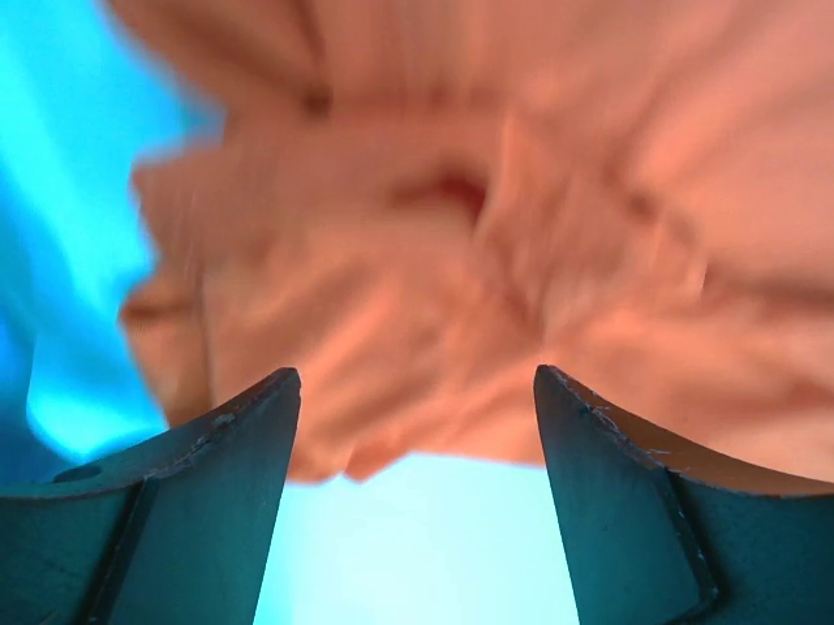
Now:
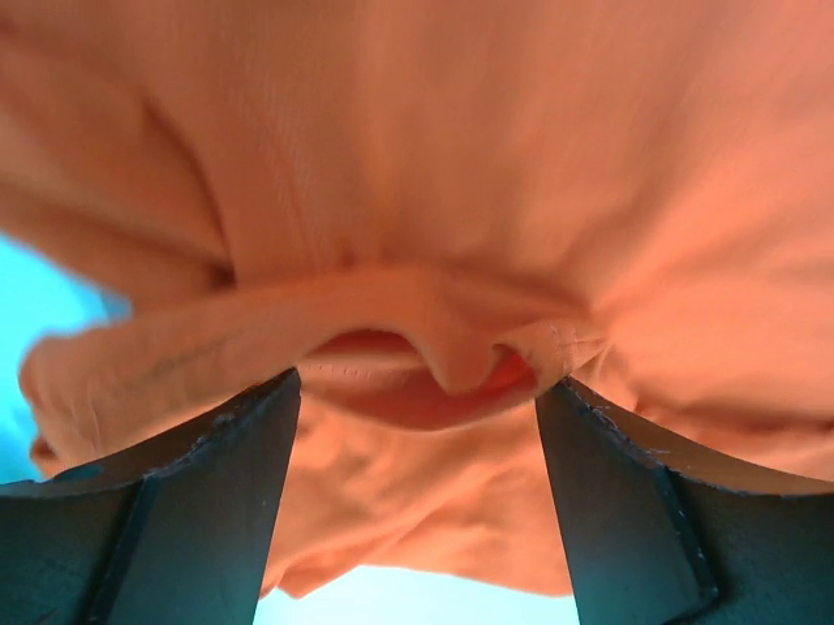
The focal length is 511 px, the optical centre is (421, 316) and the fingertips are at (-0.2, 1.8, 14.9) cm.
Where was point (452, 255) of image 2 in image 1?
[533, 103]
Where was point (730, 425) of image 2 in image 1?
[795, 303]
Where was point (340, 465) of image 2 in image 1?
[408, 335]
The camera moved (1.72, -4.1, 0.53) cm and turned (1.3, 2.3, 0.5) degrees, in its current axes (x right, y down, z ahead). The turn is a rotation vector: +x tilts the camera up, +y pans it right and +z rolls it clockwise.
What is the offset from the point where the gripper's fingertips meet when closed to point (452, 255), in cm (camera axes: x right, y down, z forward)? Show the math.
Match in image 1: (533, 103)
Lens distortion: small
Corrected for the turn = (533, 103) rotated by (-1.3, -2.3, -0.5) degrees = (509, 117)
Shift in y = 117 - 255 = -138 px
Pixels from centre = 117 - 316 = -199 px
Depth = (focal length × move down - pixels from centre × move ahead) / shift = (511 × (-4.1) - (-199) × 0.53) / (-138) = (-2095.1 - (-105.47)) / (-138) = -1989.63 / (-138) = 14.4 cm
Right of the camera = (x - centre x) × depth / focal length = (452 - 421) × 14.4 / 511 = 0.9 cm
Down from the camera = (y - centre y) × depth / focal length = (255 - 316) × 14.4 / 511 = -1.7 cm
Offset = (right, down, depth) - fingertips = (0.9, -1.7, 14.4) - (-0.2, 1.8, 14.9) = (1.1, -3.5, -0.5) cm
Between the fingers? no
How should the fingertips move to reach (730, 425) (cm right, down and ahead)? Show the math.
Match in image 1: (795, 303)
Lens distortion: small
Corrected for the turn = (795, 303) rotated by (-1.3, -2.3, -0.5) degrees = (764, 312)
Shift in y = 312 - 425 = -113 px
Pixels from centre = 312 - 316 = -4 px
Depth = (focal length × move down - pixels from centre × move ahead) / shift = (511 × (-4.1) - (-4) × 0.53) / (-113) = (-2095.1 - (-2.12)) / (-113) = -2092.98 / (-113) = 18.5 cm
Right of the camera ≈ 11.3 cm
Down from the camera ≈ 4.0 cm
Offset = (right, down, depth) - fingertips = (11.3, 4.0, 18.5) - (-0.2, 1.8, 14.9) = (11.5, 2.2, 3.6) cm
Between the fingers? no
